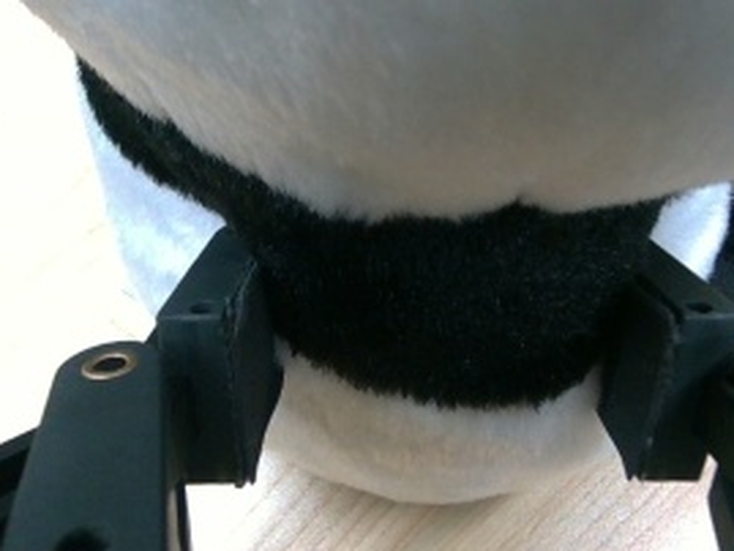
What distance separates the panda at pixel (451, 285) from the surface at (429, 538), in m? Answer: 0.092 m
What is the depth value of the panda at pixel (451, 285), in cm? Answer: 7.8 cm
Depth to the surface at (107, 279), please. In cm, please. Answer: 20.1 cm
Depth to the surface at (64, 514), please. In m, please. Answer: 0.053 m
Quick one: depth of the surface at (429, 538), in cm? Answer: 14.5 cm
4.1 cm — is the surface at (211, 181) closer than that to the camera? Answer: No
